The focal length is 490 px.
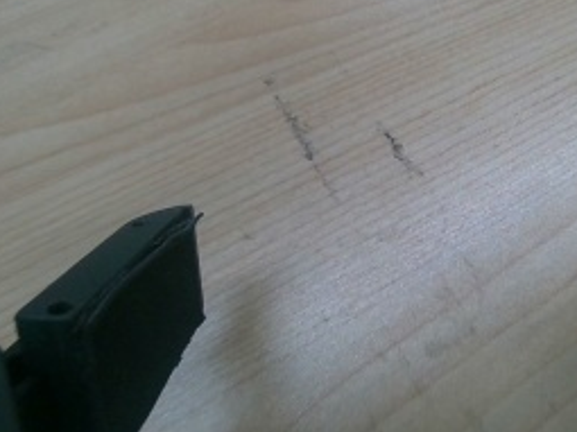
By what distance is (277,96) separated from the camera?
14.0 cm

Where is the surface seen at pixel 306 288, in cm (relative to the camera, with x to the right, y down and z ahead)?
(0.5, 1.7, 12.0)

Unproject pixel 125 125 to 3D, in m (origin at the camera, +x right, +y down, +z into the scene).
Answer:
(-0.045, -0.026, 0.145)

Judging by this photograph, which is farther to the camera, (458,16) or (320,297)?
(458,16)

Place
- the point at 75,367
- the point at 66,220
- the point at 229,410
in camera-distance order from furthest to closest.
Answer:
the point at 66,220 > the point at 229,410 > the point at 75,367

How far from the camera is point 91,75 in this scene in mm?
153

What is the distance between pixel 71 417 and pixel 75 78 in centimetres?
11.4

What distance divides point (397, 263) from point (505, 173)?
3.8 centimetres

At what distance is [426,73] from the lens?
0.136 m

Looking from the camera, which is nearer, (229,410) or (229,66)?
(229,410)

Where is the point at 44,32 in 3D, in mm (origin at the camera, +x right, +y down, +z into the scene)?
(-75, -57, 162)

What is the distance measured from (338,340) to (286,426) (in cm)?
2.1

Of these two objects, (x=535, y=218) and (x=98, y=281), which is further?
(x=535, y=218)

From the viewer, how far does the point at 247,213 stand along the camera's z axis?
12.9 cm

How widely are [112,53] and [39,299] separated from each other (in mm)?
106

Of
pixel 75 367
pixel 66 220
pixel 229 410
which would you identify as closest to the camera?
pixel 75 367

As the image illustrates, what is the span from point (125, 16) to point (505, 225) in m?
0.130

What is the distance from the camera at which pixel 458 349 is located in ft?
0.356

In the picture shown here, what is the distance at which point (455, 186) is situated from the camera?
0.122m

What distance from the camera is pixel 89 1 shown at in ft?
0.538

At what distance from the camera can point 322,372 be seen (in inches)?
4.42

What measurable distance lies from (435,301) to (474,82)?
64mm

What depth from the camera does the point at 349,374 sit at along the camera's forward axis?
0.111 metres
